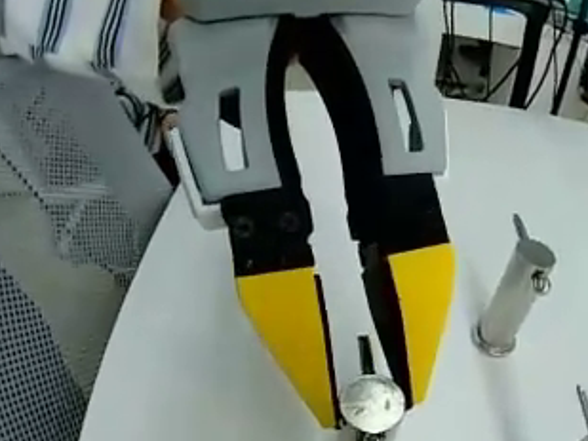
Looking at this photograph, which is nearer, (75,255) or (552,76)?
(75,255)

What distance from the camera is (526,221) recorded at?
278mm

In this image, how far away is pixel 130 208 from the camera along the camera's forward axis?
0.290 metres

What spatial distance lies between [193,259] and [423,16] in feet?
0.639

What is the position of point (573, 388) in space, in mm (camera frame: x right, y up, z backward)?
(145, -84, -159)

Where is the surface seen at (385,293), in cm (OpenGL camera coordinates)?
(2.6, -2.1, -11.1)

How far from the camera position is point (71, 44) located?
0.159 m

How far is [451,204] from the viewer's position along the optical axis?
0.965 feet

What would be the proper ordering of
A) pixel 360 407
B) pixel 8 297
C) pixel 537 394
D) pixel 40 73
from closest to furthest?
pixel 360 407 → pixel 537 394 → pixel 8 297 → pixel 40 73

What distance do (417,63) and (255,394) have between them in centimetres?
15.5

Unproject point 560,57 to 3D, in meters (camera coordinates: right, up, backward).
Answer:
(1.238, 0.865, -1.546)

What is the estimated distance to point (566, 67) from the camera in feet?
4.783

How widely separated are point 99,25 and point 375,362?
21.0 centimetres

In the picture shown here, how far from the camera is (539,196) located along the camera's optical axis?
0.308 metres

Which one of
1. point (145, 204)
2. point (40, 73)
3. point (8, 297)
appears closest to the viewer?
point (8, 297)

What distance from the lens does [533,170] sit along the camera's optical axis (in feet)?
1.132

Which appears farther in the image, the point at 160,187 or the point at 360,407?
the point at 160,187

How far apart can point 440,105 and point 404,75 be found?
0.015m

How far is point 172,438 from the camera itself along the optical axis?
15.7cm

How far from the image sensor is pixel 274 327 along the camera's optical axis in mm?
99

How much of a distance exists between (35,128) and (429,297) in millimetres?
252

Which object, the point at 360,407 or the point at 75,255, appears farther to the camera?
the point at 75,255

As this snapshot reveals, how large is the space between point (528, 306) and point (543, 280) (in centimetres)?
2.2
